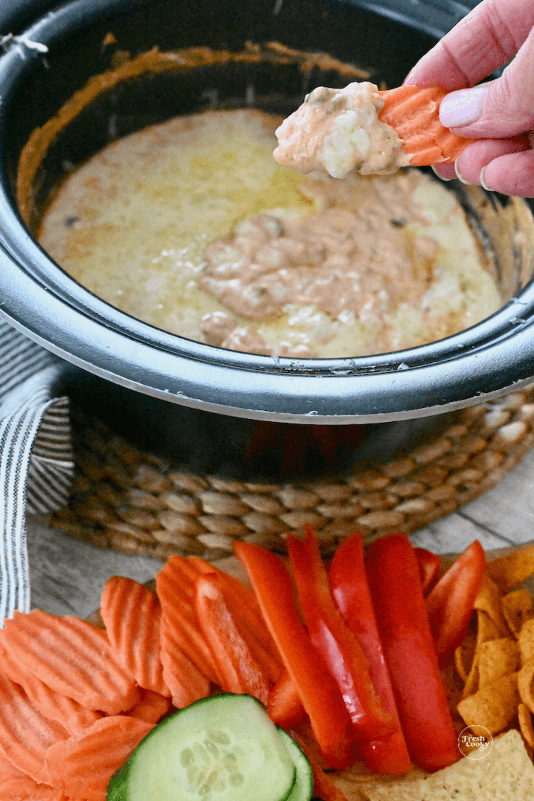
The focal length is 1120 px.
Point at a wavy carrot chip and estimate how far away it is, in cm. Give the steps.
Location: (135, 630)
Endpoints: (116, 576), (159, 694)
Apparent size = √((159 − 116)² + (694 − 576)²) = 126 px
Actual size ≈ 3.7 cm
Distance from the camera = focal length × actual size / apparent size = 1120 × 3.7 / 126 = 32.9 cm
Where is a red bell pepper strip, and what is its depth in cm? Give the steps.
Location: (410, 653)
Endpoints: (383, 537), (438, 770)
Apparent size = √((438 − 383)² + (770 − 537)²) = 239 px
Actual size ≈ 6.8 cm
Distance from the camera = focal length × actual size / apparent size = 1120 × 6.8 / 239 = 31.9 cm
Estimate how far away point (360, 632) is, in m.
0.32
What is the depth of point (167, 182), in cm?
42.4
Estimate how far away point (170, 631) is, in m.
0.32
